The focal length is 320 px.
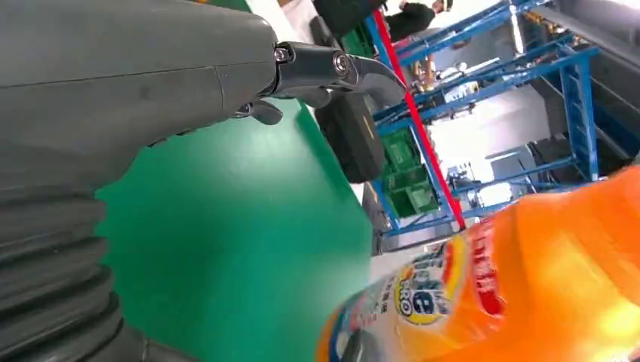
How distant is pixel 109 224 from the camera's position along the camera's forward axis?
312 millimetres

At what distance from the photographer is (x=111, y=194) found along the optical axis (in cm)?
32.3

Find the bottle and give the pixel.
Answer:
[512, 301]
